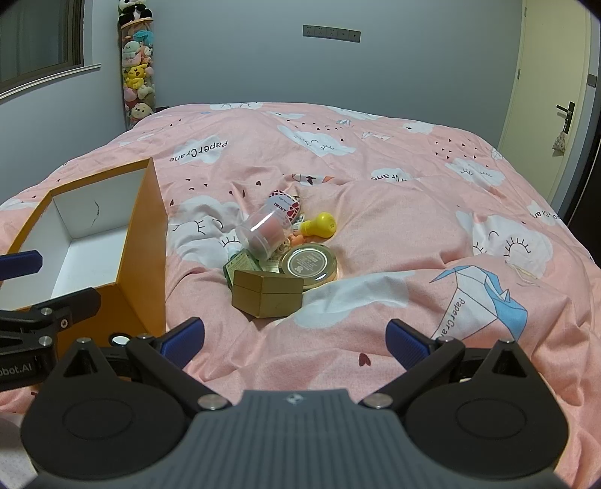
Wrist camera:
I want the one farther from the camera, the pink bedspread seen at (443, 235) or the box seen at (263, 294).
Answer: the pink bedspread
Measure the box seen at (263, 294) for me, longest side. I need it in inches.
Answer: close to 3.1in
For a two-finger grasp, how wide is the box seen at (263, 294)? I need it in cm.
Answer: 4.6cm wide.
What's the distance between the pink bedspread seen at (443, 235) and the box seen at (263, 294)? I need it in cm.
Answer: It's about 24.9cm.
